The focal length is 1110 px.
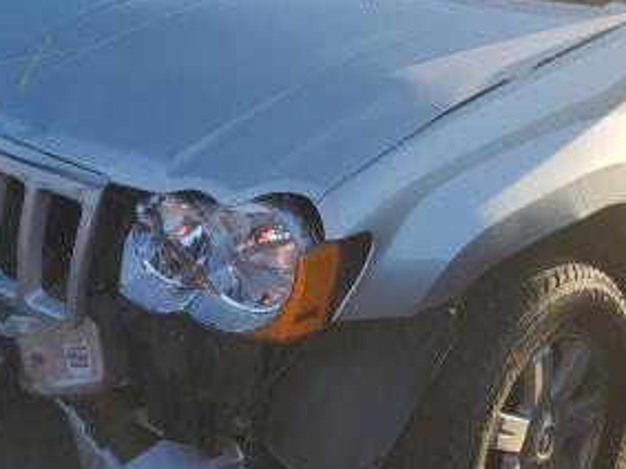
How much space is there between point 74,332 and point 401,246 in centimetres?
69

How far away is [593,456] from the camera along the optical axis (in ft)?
9.25

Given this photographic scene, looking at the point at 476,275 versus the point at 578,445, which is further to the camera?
the point at 578,445

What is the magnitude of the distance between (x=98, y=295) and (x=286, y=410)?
453 mm

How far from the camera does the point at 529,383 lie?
254cm

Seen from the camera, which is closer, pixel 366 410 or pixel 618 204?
pixel 366 410

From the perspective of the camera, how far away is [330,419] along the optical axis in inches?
85.0

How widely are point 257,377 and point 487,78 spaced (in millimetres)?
818

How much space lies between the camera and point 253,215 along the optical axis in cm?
209

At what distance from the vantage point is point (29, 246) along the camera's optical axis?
7.71ft

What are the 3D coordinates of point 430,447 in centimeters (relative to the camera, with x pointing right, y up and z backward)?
(24, -44, -228)

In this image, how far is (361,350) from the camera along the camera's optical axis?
7.20ft

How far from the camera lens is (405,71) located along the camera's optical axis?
2.40 m

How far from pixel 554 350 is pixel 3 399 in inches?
49.3

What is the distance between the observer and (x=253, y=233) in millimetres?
2100

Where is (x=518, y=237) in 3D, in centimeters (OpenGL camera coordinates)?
(43, -1, -228)

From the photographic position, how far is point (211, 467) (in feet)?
7.41

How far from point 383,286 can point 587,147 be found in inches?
26.3

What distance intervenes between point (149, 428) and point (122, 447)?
0.38ft

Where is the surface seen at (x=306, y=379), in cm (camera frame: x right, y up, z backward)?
(-1, -28, -219)
